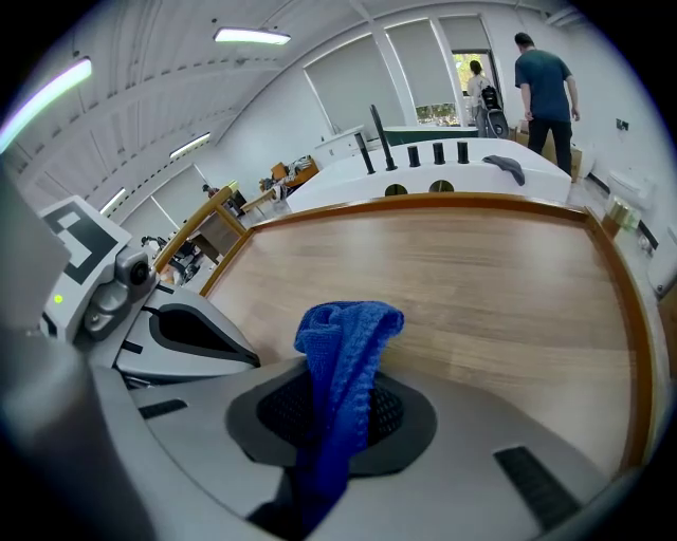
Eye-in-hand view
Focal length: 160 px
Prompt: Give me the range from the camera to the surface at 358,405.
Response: approx. 6.5 centimetres

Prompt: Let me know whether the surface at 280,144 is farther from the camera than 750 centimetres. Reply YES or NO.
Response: NO

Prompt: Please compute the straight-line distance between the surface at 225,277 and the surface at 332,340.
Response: approx. 33.9 centimetres

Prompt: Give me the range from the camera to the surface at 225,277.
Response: approx. 31.9 centimetres

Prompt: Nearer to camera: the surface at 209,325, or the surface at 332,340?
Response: the surface at 332,340

